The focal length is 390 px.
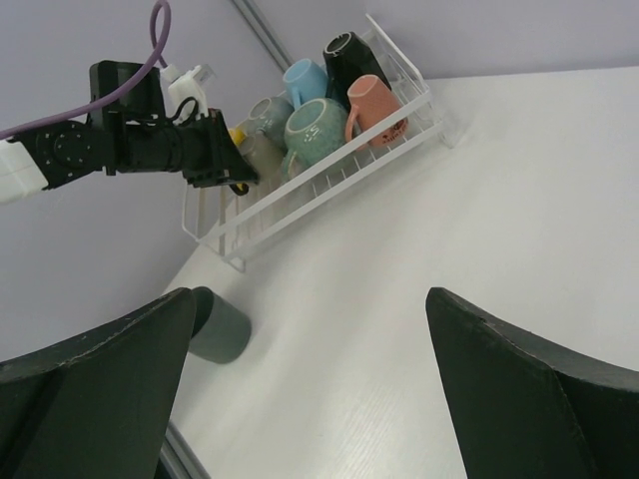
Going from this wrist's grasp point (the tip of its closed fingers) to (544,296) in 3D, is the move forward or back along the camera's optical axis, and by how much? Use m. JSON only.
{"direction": "forward", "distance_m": 0.239}

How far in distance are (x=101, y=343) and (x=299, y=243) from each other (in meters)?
0.55

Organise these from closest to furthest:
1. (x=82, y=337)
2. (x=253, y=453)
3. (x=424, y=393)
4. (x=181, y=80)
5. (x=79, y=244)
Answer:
1. (x=82, y=337)
2. (x=424, y=393)
3. (x=253, y=453)
4. (x=181, y=80)
5. (x=79, y=244)

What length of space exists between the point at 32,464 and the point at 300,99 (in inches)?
25.32

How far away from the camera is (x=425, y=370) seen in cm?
41.2

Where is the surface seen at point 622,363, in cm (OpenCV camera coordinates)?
(25.5, 10.2, 32.5)

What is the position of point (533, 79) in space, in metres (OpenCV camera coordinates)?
(0.309, -0.236, 0.559)

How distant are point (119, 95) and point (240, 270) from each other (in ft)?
1.11

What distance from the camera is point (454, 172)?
543 millimetres

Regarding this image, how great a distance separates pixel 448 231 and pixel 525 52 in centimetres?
29.6

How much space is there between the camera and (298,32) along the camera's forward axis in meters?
0.79

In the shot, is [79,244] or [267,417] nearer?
[267,417]

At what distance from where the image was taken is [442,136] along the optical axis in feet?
1.90

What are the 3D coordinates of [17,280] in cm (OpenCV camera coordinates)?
(-52.1, 6.6, 66.8)

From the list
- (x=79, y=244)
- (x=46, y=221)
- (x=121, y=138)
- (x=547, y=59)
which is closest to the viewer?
(x=121, y=138)

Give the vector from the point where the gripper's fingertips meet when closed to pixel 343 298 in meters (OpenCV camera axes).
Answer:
(0.037, 0.055, 0.375)

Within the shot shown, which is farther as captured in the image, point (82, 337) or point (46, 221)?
point (46, 221)

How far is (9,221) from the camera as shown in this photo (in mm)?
640

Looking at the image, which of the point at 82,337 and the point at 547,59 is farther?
the point at 547,59

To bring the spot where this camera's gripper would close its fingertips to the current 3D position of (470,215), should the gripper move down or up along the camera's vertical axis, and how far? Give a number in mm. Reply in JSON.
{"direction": "up", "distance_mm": 55}

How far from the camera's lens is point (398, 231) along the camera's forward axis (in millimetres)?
539

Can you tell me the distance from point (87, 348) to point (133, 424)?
0.088 feet

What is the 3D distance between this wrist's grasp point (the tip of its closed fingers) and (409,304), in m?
0.34

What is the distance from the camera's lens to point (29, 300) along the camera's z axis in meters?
0.69

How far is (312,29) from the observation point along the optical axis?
762mm

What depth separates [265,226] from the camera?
69.7 cm
